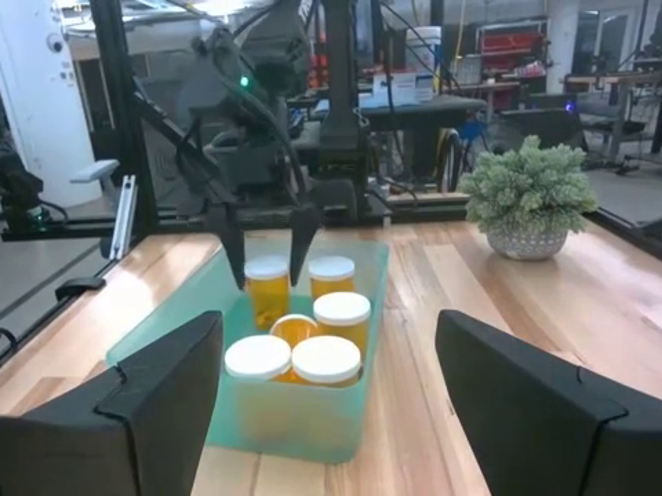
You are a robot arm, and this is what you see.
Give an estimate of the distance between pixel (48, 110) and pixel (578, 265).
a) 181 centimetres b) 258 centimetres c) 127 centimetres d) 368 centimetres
d
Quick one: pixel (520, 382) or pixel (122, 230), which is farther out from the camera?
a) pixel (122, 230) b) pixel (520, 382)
a
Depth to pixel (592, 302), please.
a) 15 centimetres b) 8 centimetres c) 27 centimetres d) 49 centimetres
d
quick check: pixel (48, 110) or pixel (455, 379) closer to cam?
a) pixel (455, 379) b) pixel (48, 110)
a
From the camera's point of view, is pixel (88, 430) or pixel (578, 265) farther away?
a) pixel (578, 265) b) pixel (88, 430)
a
